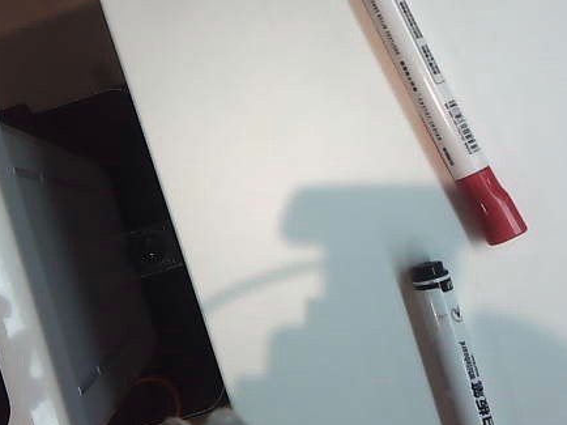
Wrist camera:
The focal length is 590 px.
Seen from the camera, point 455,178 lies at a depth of 25.3 cm.
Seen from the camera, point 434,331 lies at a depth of 25.4 cm.
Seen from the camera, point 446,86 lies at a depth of 24.9 cm.
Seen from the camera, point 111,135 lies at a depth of 93.2 cm.
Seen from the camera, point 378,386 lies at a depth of 26.5 cm.
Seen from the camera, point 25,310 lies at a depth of 28.8 cm.
